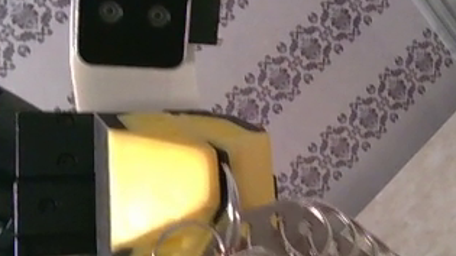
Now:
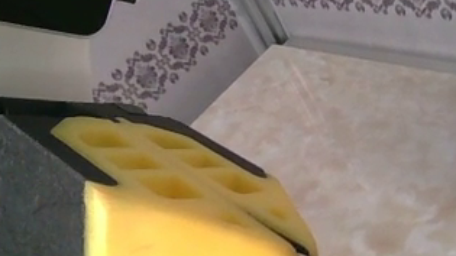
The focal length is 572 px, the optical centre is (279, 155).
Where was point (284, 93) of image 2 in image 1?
out of view
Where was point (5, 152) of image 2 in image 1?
moved
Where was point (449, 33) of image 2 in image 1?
out of view
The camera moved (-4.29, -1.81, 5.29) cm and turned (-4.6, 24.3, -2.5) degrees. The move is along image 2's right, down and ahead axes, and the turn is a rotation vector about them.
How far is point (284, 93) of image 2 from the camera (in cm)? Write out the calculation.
Same point in image 1: out of view, so can't triangulate
Depth: about 70.0 cm
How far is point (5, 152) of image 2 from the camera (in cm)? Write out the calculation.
Same point in image 1: it moved, so can't triangulate
Depth: about 11.6 cm
